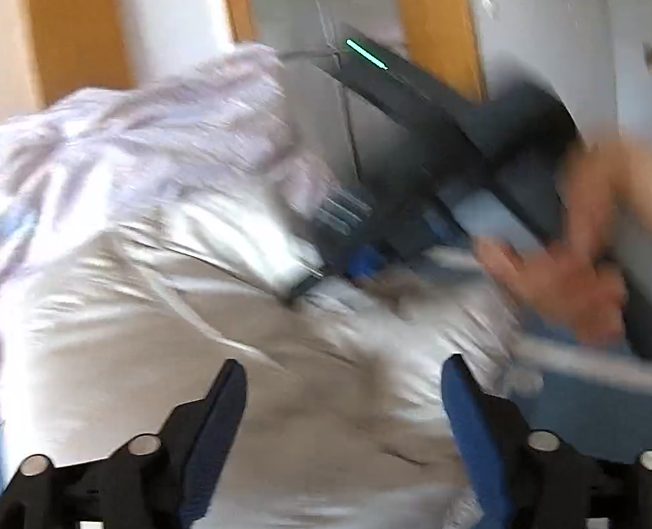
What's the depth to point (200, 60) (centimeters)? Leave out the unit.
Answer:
63.0
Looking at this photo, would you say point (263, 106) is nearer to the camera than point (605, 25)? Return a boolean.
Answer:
true
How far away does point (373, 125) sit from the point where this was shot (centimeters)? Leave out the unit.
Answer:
138.6
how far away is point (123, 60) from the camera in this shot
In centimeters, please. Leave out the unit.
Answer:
53.1
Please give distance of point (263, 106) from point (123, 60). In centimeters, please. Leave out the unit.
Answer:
25.4
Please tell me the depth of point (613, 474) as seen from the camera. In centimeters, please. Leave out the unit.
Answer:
6.0
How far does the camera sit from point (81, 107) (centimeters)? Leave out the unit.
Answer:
41.7
